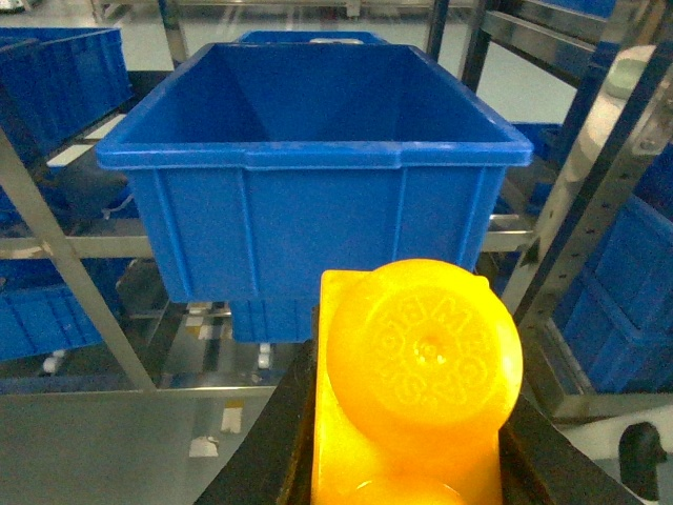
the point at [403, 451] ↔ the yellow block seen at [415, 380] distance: 1.1 centimetres.
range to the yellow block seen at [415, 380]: 6.3 centimetres.
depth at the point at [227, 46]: 71.4 centimetres.
